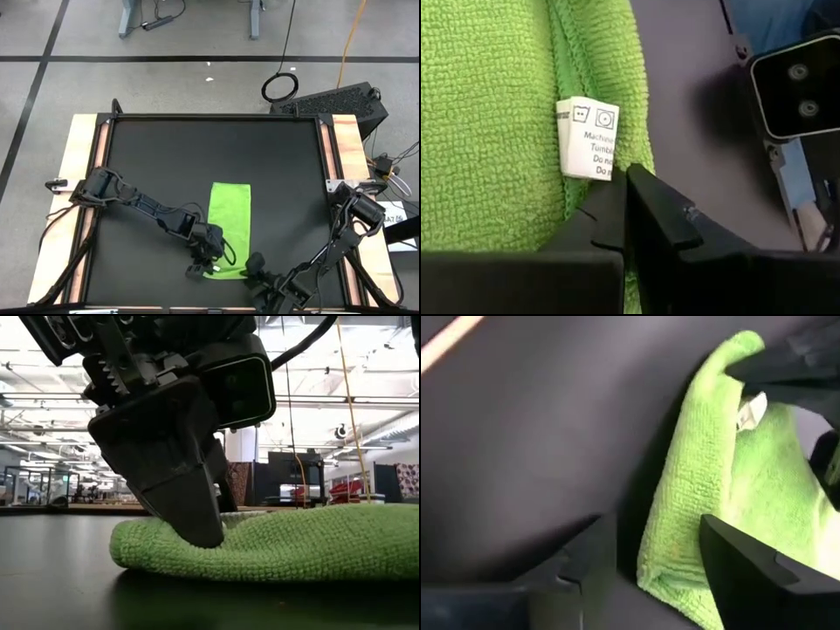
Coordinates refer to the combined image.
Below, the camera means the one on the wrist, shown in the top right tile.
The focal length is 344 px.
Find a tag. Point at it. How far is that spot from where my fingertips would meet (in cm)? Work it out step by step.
Where the fingertips would meet: pixel (624, 186), depth ≈ 11.0 cm
Tag: pixel (589, 139), depth ≈ 9.5 cm
Ahead = object depth − fingertip depth = 9.5 − 11.0 = -1.5 cm
Right of the fingertips ≈ -1.1 cm
Down from the fingertips ≈ -1.5 cm
Distance = √(ahead² + right² + down²) = √((-1.5)² + (-1.1)² + (-1.5)²) = 2.4 cm
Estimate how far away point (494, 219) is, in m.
0.090
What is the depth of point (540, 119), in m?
0.104
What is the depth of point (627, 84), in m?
0.102
